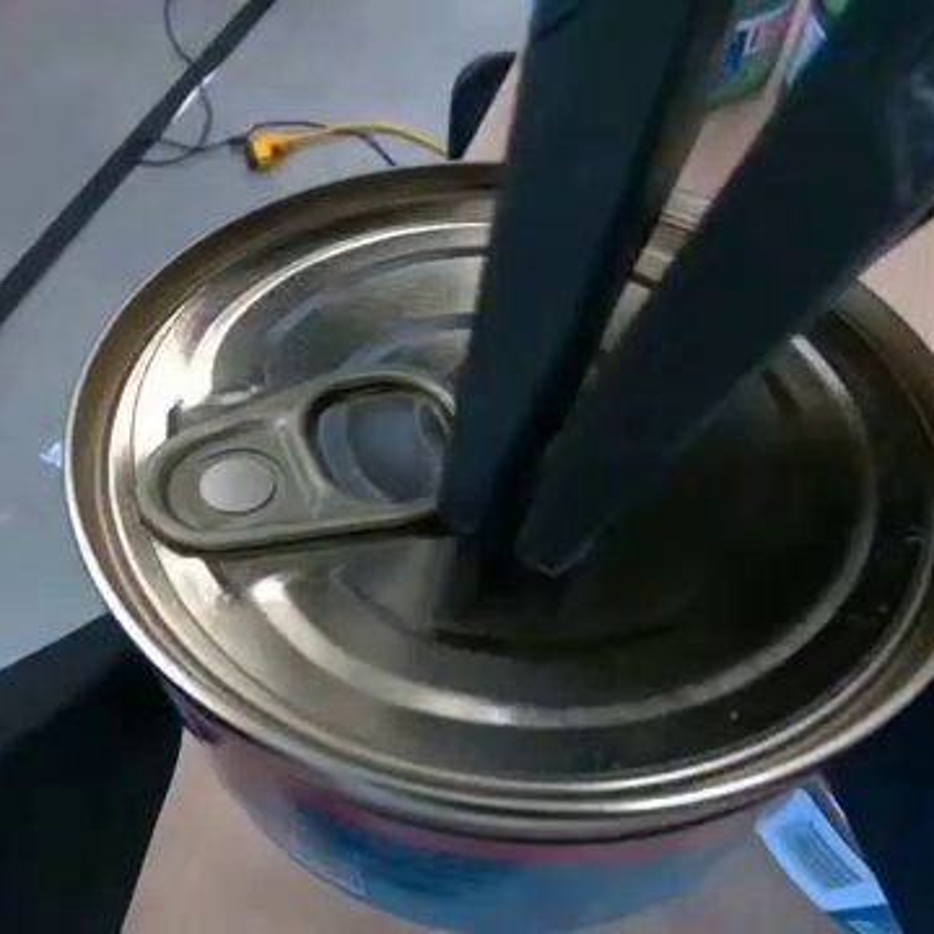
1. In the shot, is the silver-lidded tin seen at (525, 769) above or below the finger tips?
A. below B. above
A
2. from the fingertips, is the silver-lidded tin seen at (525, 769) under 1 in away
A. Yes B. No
B
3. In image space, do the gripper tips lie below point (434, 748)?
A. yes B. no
B
